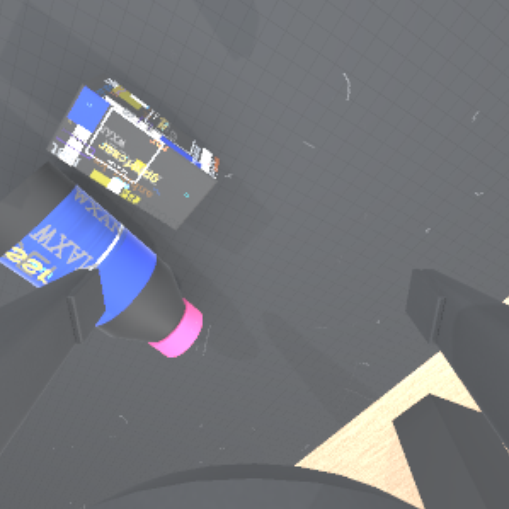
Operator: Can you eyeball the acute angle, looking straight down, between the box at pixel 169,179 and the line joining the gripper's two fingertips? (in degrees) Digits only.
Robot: 40
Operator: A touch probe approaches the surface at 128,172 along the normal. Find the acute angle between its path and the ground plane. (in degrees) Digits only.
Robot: 90
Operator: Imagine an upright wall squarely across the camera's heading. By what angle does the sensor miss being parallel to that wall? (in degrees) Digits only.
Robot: 53
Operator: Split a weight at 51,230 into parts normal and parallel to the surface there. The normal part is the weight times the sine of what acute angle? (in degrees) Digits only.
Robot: 48
